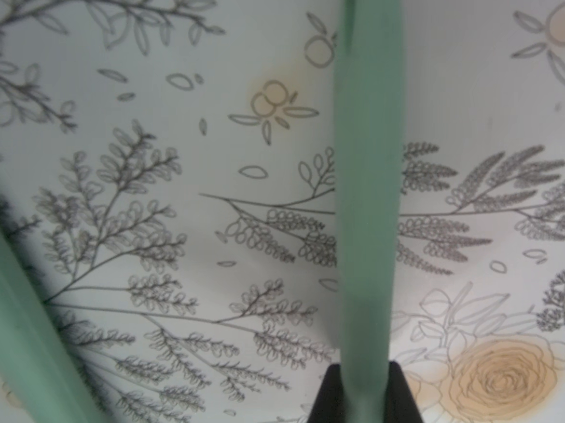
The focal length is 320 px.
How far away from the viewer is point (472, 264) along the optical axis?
0.082 meters

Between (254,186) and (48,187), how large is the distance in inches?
1.99

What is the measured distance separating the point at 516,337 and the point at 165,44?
12.0 centimetres

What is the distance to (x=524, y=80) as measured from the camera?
0.060m

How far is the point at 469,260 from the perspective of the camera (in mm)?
82

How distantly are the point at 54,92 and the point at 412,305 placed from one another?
101 millimetres

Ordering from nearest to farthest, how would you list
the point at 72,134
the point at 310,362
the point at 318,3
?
the point at 318,3 < the point at 72,134 < the point at 310,362

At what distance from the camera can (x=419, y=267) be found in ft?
0.281

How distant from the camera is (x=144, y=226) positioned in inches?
3.77

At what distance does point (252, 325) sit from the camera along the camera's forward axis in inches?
4.15

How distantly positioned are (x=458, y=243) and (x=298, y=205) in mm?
44

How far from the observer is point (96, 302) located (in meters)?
0.111

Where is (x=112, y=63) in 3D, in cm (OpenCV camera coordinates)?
(-3.5, -3.0, 7.8)

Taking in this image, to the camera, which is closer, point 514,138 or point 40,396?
point 514,138

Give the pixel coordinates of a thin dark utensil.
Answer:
[367, 156]

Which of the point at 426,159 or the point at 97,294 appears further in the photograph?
the point at 97,294

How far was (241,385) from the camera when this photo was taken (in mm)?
118

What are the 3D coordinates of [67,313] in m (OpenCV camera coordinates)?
(-0.060, 0.028, 0.115)
